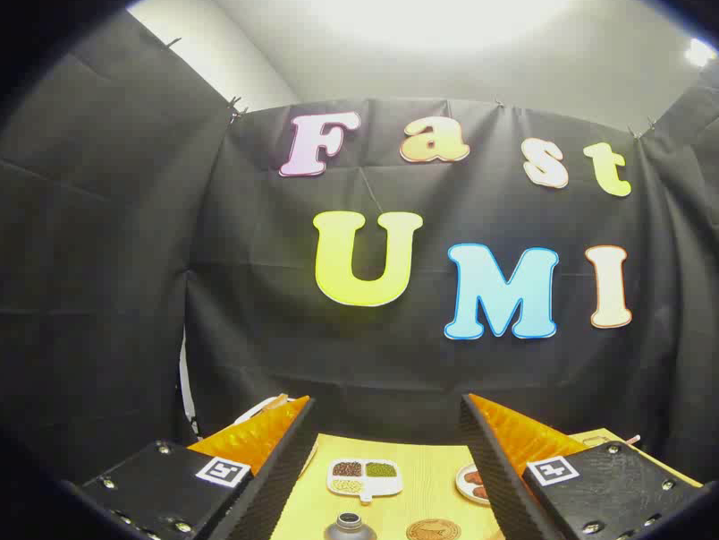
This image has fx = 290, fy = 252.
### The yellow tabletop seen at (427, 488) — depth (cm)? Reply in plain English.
The distance from the camera to the yellow tabletop seen at (427, 488) is 41.4 centimetres.

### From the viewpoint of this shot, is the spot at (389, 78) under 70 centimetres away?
No

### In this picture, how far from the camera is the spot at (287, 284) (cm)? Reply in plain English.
In camera coordinates, the spot at (287, 284) has a depth of 84.2 centimetres.

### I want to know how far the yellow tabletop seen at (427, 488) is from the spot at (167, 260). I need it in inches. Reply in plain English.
Measured point to point, the yellow tabletop seen at (427, 488) and the spot at (167, 260) are 39.9 inches apart.

